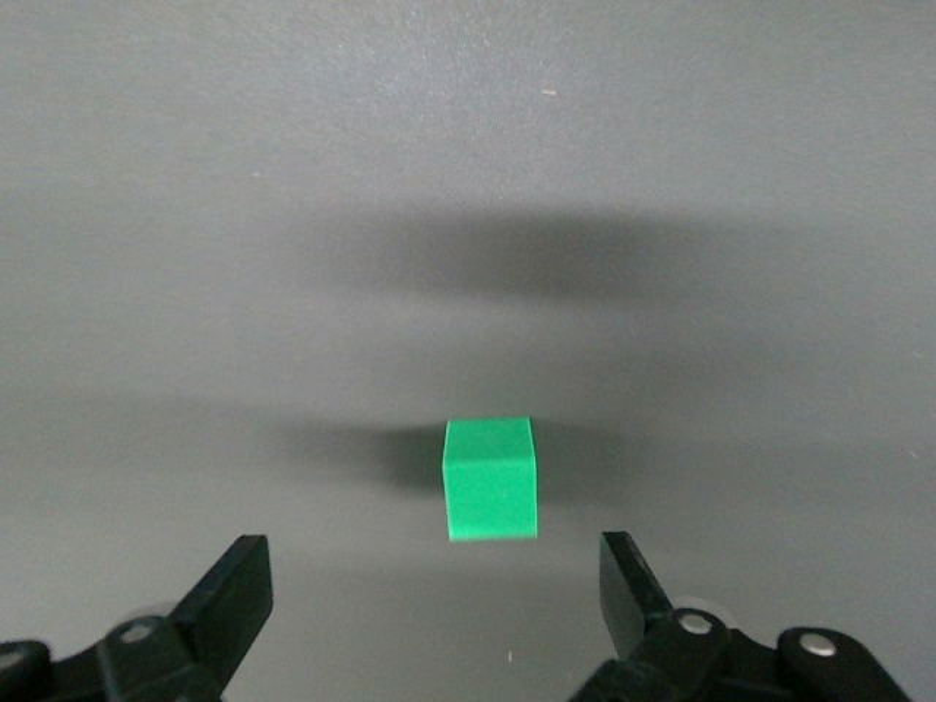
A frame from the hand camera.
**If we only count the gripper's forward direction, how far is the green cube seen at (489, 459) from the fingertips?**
5.1 cm

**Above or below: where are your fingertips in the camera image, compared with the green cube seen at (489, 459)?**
below

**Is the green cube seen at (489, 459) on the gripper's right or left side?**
right

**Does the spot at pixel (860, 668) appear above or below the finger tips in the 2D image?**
below

